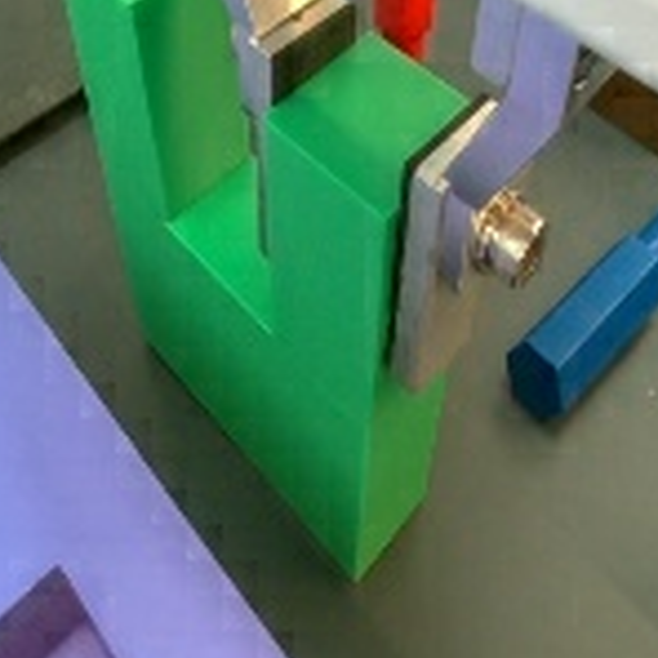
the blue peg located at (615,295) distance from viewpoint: 8.6in.
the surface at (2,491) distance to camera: 5.6in.
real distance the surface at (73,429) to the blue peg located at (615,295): 6.4in.
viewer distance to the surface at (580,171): 11.1in.
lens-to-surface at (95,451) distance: 5.8in.
